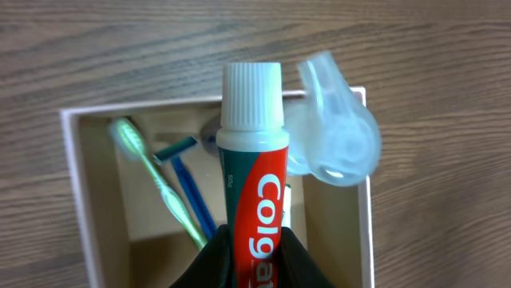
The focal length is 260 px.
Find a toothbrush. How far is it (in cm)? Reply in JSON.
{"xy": [128, 139], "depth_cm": 22.4}
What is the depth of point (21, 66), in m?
0.202
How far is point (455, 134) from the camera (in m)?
0.363
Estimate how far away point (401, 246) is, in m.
0.348
